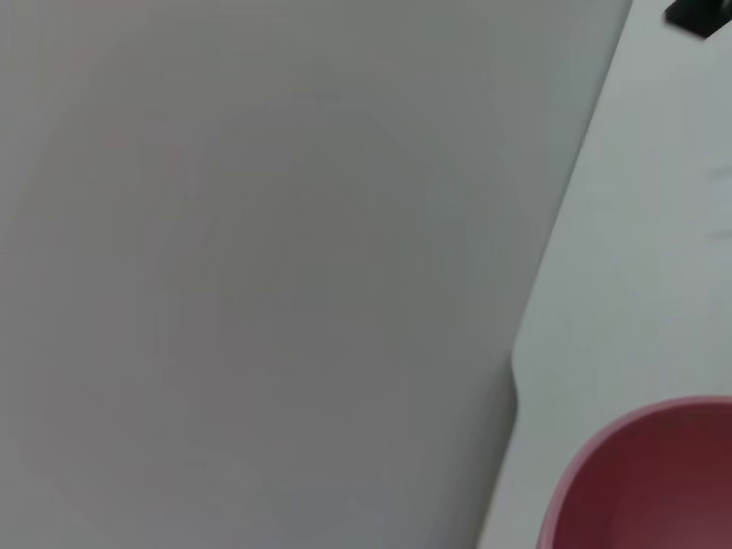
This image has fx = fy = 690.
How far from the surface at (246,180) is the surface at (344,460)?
approx. 6.9 inches
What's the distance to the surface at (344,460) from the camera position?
approx. 16.3 inches
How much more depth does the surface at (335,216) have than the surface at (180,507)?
approx. 2.7 inches
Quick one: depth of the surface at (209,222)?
approx. 14.7 inches
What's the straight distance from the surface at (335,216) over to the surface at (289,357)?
approx. 3.6 inches
